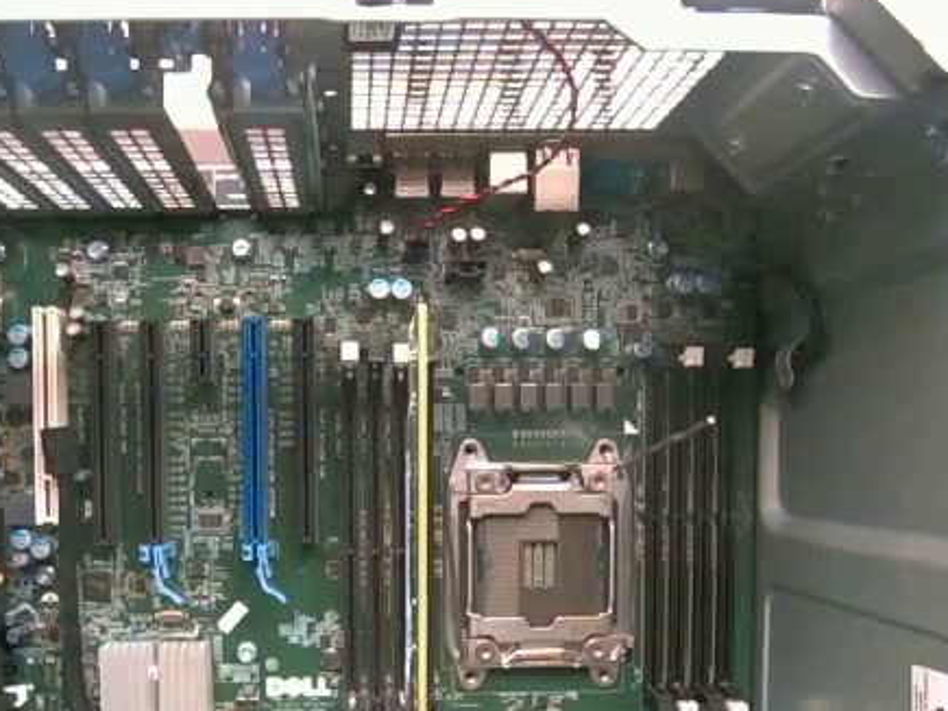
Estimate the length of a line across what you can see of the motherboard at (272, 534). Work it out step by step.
Physical size ≈ 30.6 cm
Edge pixels: (9, 555), (752, 496)
Size in pixels = √((752 − 9)² + (555 − 496)²) = 745 px
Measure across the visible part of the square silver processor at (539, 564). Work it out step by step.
Physical size ≈ 8.4 cm
Edge pixels: (539, 463), (539, 668)
Size in pixels = 668 − 463 = 205 px
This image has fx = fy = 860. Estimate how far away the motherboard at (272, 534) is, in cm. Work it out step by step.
Depth = focal length × physical size ÷ size in pixels = 860 × 30.6 ÷ 745 = 35.3 cm
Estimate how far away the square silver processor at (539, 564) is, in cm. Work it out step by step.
Depth = focal length × physical size ÷ size in pixels = 860 × 8.4 ÷ 205 = 35.2 cm
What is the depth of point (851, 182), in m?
0.276
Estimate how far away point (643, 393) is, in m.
0.354
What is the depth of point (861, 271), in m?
0.288
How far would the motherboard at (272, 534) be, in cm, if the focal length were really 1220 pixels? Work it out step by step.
Depth = focal length × physical size ÷ size in pixels = 1220 × 30.6 ÷ 745 = 50.1 cm
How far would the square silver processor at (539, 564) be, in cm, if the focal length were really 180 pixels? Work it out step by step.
Depth = focal length × physical size ÷ size in pixels = 180 × 8.4 ÷ 205 = 7.4 cm
